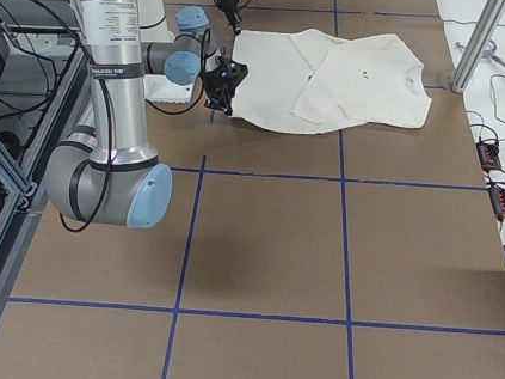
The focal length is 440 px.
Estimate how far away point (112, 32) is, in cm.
67.1
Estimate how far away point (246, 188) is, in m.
1.221
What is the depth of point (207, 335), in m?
0.991
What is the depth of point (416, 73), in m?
1.493
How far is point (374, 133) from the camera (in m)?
1.340
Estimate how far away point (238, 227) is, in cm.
114.8
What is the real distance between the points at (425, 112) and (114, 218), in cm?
103.3
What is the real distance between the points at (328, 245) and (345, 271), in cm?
8.0
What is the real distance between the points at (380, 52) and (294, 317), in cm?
100.6
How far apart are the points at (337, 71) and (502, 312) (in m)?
0.881
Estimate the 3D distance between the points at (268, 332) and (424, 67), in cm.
105.2
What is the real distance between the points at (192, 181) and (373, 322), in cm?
59.7
